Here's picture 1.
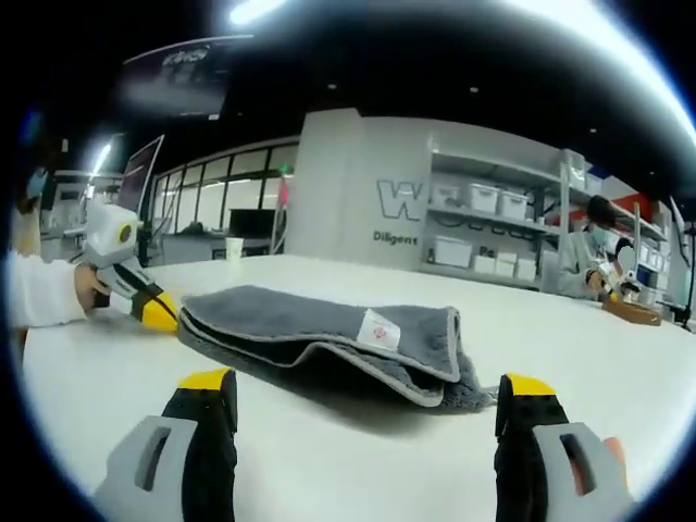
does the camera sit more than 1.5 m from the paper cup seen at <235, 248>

No

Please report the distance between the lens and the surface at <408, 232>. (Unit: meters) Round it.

Approx. 2.7 m

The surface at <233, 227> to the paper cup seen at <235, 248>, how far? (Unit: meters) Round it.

Approx. 3.5 m

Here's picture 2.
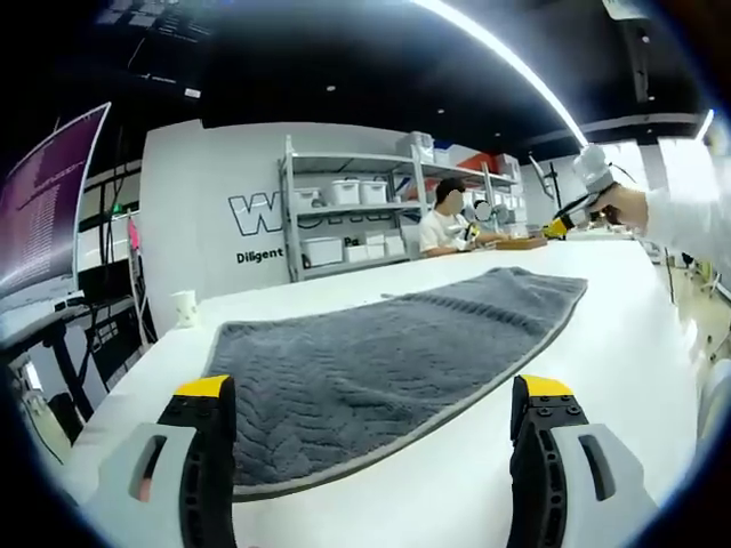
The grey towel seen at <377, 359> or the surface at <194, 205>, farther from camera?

The surface at <194, 205>

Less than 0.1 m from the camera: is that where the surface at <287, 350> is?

No

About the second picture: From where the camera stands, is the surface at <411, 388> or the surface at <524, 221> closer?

The surface at <411, 388>

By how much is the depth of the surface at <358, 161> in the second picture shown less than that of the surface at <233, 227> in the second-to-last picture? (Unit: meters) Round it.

1.1 m

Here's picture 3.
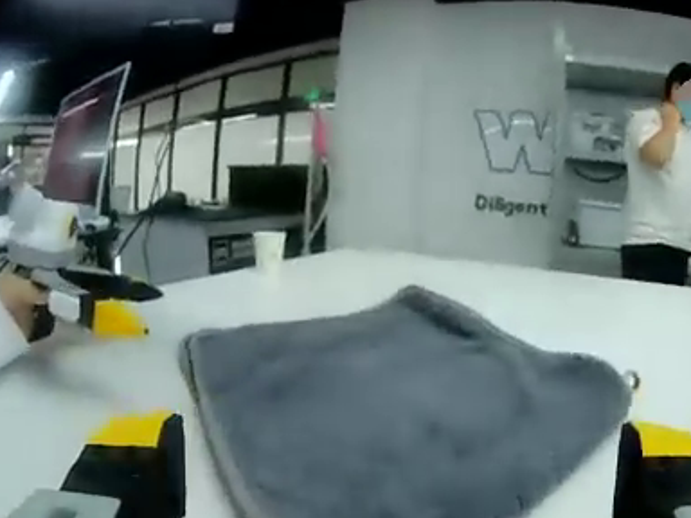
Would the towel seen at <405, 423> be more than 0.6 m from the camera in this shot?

No

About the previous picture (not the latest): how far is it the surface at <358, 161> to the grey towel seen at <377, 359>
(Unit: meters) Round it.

Approx. 2.7 m

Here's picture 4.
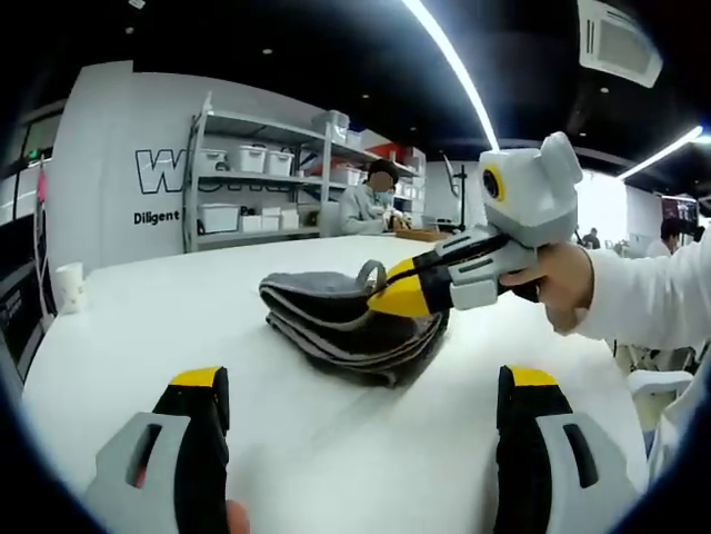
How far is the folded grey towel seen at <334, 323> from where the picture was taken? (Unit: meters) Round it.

Approx. 0.2 m

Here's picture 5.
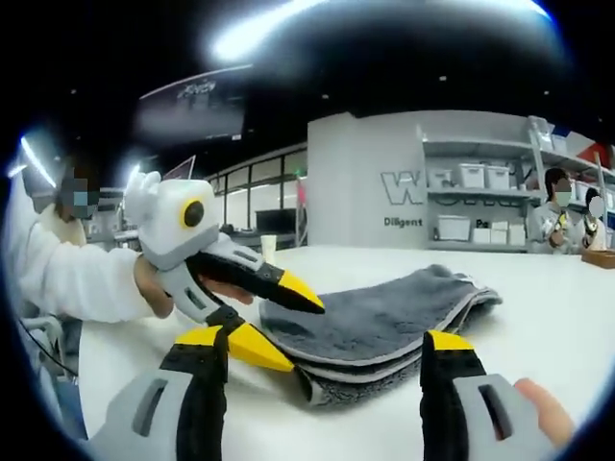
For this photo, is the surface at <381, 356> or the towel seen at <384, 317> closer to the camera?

The surface at <381, 356>

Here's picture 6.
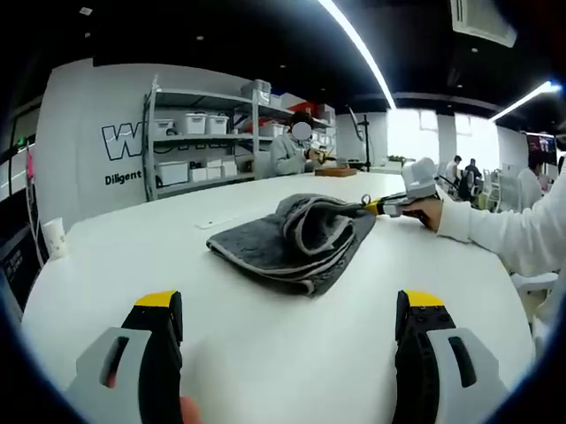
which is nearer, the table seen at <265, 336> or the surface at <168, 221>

The table seen at <265, 336>

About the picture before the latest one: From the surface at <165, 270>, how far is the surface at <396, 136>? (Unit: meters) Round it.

Approx. 3.1 m

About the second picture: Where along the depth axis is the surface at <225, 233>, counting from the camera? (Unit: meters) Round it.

Approx. 2.3 m

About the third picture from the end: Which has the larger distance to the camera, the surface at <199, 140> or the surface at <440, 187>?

The surface at <440, 187>

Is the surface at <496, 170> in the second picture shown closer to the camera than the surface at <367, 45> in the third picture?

No

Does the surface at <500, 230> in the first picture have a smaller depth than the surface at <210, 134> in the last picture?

No

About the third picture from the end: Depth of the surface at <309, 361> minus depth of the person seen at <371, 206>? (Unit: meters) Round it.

Approx. -1.5 m

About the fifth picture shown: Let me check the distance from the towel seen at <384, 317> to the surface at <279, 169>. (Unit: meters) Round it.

Approx. 4.4 m

